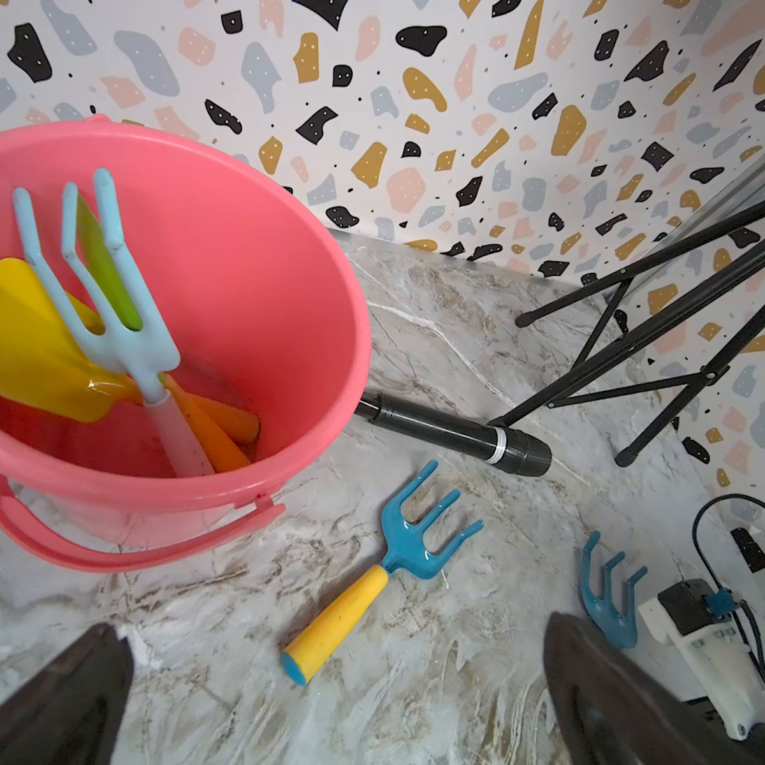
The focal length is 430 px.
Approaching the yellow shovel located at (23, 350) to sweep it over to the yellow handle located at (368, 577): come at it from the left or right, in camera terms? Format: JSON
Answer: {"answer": "left"}
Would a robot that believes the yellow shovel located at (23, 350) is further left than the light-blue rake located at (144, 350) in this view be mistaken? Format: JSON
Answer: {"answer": "no"}
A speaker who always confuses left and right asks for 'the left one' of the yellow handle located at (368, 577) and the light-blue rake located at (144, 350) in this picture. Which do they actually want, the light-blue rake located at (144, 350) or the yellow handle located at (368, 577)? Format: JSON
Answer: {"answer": "the yellow handle"}
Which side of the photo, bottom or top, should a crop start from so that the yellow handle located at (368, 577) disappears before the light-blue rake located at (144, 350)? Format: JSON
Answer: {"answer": "bottom"}
